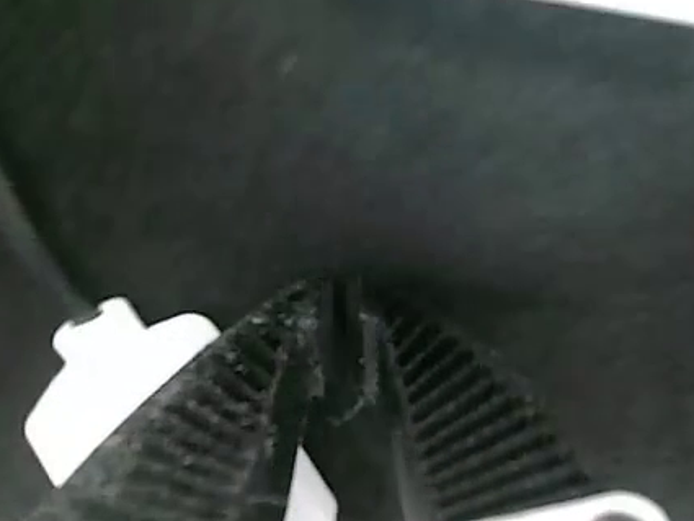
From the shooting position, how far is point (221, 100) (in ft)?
0.36

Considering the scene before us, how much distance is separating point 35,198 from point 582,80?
8.7 centimetres

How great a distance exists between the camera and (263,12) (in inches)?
4.01

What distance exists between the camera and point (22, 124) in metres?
0.12

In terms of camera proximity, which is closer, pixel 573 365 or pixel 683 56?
pixel 683 56

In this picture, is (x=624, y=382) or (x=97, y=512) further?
(x=624, y=382)

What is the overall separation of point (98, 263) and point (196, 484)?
1.98 inches

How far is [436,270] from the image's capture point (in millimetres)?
119

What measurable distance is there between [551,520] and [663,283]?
0.167ft

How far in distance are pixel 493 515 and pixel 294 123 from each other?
0.196ft

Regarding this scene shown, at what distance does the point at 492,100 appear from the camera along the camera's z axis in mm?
104

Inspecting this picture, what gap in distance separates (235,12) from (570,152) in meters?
0.05

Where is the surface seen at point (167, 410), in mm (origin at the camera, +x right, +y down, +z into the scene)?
(-23, 20, 101)

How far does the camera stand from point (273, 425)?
0.10m

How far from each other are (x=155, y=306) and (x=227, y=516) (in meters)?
0.05

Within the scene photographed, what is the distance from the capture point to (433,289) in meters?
0.12

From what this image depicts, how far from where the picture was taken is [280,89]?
10.7cm

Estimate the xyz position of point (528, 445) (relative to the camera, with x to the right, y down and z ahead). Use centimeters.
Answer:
(2.3, 2.3, 9.4)

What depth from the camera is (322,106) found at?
108mm

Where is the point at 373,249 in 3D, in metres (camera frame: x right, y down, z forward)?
(0.004, -0.002, 0.119)

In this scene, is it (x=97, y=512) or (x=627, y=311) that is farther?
(x=627, y=311)
